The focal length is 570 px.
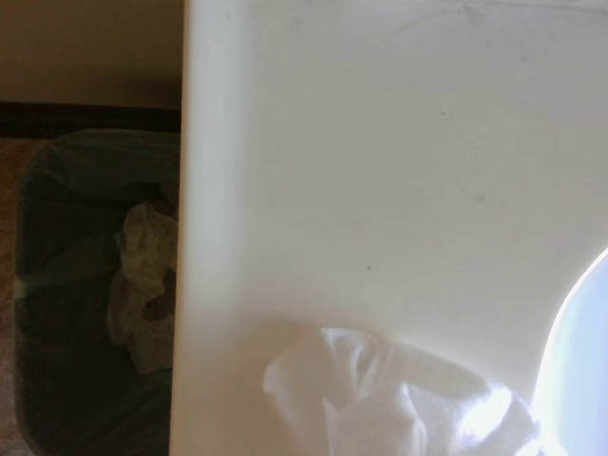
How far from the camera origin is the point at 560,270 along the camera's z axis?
0.16m

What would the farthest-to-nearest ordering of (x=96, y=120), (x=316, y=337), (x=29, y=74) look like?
(x=96, y=120) > (x=29, y=74) > (x=316, y=337)

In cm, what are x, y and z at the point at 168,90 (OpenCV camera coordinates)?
(-18.1, -17.8, 72.2)

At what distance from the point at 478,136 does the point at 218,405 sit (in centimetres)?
10.4

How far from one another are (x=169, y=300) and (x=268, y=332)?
0.65 m

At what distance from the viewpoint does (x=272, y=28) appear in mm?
155

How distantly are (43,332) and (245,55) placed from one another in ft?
1.91

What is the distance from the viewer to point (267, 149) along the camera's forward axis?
15.7 centimetres

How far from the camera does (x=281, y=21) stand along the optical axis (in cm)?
15.5

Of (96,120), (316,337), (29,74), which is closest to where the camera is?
(316,337)

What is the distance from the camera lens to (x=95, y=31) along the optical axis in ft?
1.65

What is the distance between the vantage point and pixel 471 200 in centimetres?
16.1

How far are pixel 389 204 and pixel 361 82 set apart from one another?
0.114ft

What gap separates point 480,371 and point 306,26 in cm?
10.8

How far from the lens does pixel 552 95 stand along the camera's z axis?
15.9 centimetres

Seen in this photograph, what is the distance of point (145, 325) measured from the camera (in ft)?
2.59

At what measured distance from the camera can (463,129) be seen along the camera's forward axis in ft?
0.52

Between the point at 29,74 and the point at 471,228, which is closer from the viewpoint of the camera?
the point at 471,228

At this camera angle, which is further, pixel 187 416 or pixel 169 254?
pixel 169 254

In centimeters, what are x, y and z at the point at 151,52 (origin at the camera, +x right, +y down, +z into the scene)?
(-15.5, -17.2, 55.2)

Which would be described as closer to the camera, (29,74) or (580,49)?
(580,49)

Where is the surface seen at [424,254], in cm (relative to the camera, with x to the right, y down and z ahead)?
(3.2, 0.6, 16.1)

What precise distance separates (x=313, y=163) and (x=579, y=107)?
7.6cm
